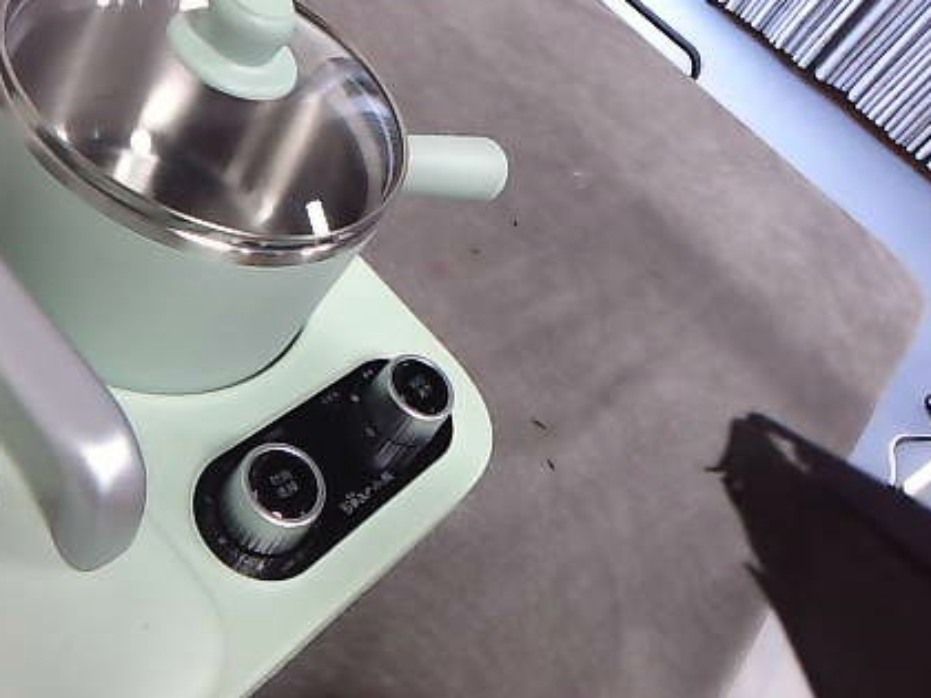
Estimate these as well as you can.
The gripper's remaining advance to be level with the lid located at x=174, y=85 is 23.7 cm.
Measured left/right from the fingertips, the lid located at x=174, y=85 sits 6.6 cm to the left.
